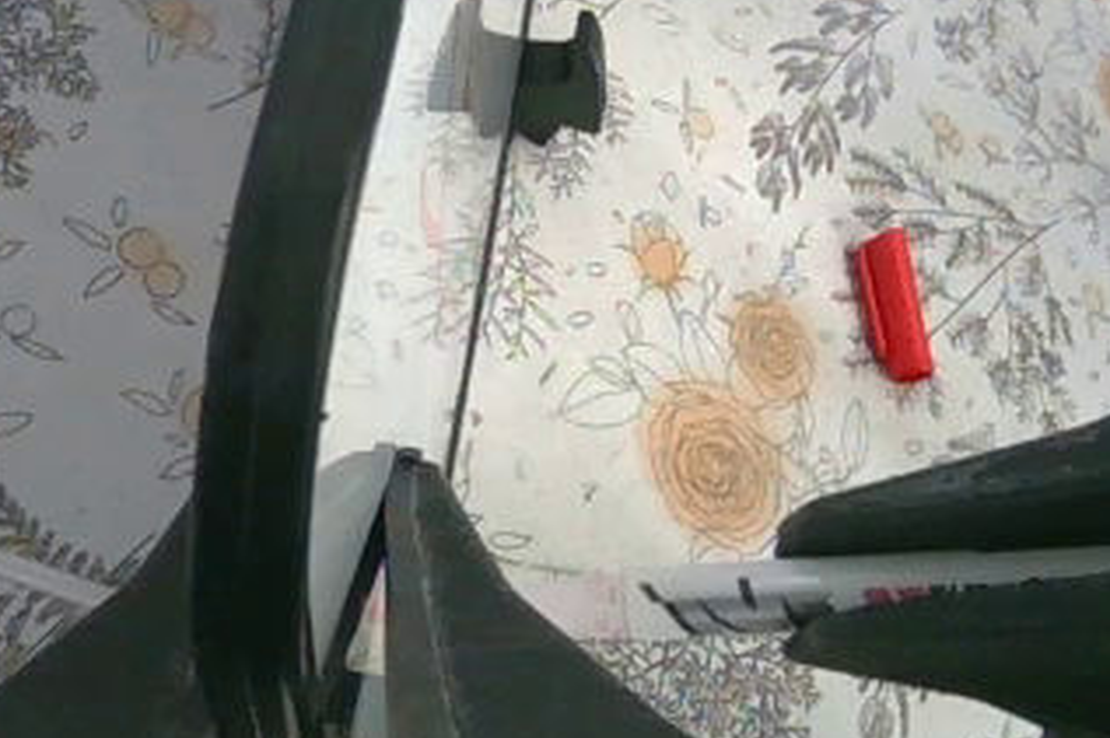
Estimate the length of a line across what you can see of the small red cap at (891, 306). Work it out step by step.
True span ≈ 4.2 cm
Endpoints: (875, 230), (909, 384)
Apparent span = √((909 - 875)² + (384 - 230)²) = 158 px
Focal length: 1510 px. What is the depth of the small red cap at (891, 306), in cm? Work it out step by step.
Depth = focal length × true span / apparent span = 1510 × 4.2 / 158 = 40.1 cm
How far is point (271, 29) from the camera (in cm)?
34.4
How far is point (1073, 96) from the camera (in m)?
0.491
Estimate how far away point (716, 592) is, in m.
0.202
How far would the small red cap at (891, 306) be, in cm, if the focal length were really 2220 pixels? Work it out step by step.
Depth = focal length × true span / apparent span = 2220 × 4.2 / 158 = 59.0 cm
